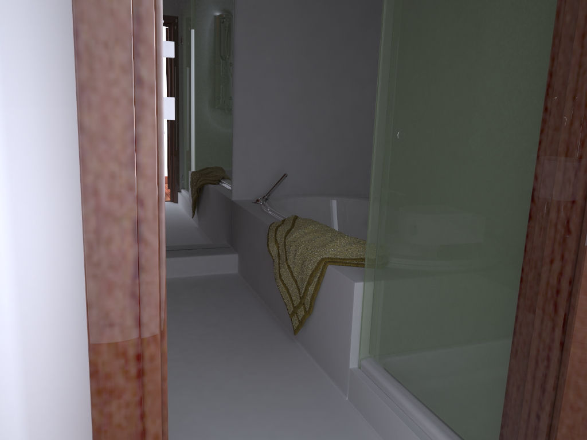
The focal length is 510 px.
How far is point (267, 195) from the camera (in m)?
3.259
